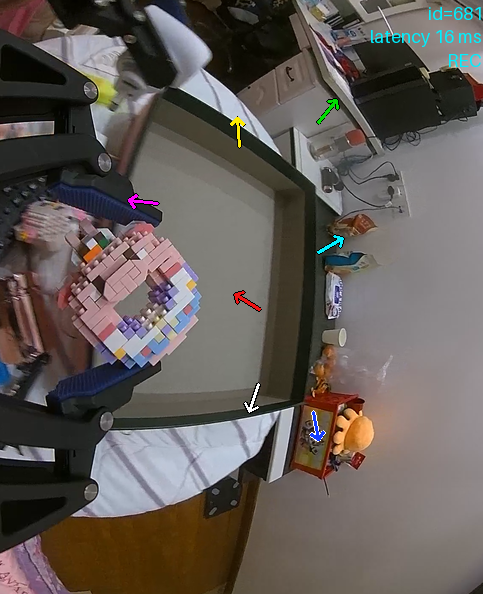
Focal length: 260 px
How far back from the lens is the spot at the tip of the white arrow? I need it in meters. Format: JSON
{"estimate_m": 0.230}
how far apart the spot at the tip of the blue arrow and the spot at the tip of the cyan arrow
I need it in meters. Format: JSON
{"estimate_m": 0.866}
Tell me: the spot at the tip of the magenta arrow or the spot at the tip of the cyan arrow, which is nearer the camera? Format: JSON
{"estimate": "spot at the tip of the magenta arrow"}
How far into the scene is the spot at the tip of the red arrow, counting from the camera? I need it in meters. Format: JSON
{"estimate_m": 0.285}
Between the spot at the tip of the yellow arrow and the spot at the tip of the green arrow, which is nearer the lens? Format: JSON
{"estimate": "spot at the tip of the yellow arrow"}
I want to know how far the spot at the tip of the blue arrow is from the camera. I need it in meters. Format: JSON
{"estimate_m": 0.846}
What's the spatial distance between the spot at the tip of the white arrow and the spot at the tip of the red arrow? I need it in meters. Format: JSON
{"estimate_m": 0.124}
